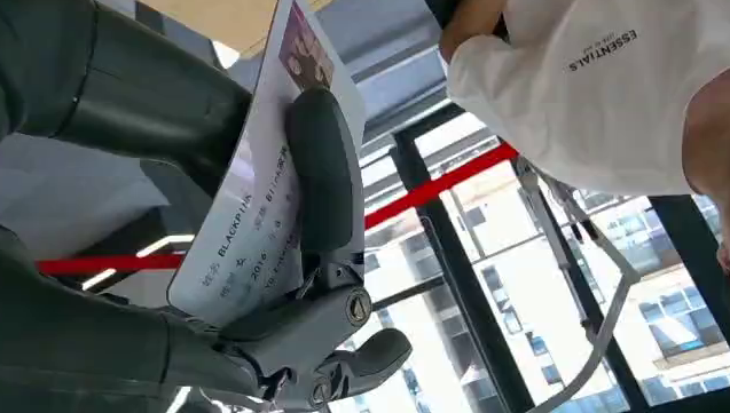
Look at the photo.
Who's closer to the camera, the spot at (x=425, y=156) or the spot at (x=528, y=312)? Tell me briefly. The spot at (x=528, y=312) is closest.
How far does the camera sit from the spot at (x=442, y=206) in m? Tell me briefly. The depth is 3.38 metres.
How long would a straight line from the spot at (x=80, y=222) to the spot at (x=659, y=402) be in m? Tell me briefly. Approximately 3.39 metres.
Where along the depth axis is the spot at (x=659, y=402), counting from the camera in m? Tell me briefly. 2.81 metres from the camera.
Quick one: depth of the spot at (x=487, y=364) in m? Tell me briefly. Roughly 3.14 metres from the viewpoint.
